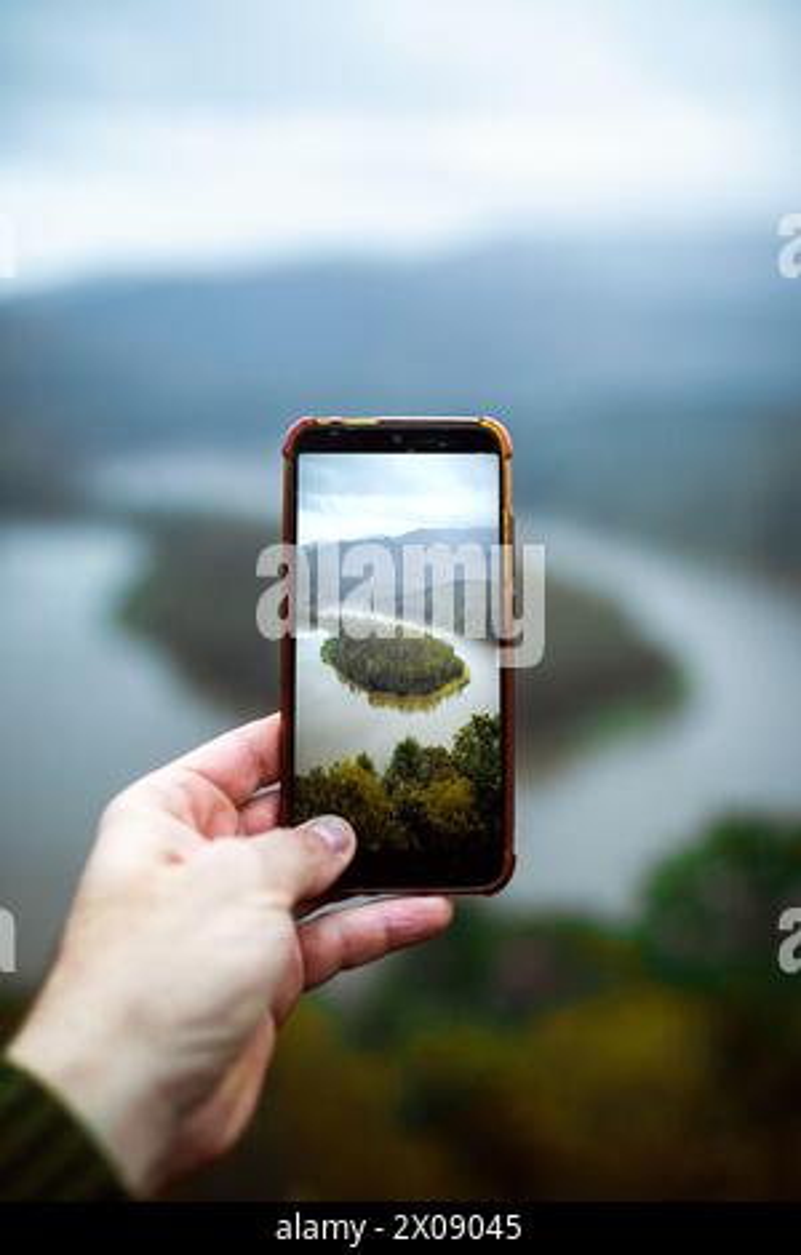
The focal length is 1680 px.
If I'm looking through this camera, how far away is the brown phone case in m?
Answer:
0.564 meters
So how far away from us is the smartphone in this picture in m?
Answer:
0.566 meters
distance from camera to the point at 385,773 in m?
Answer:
0.562 meters
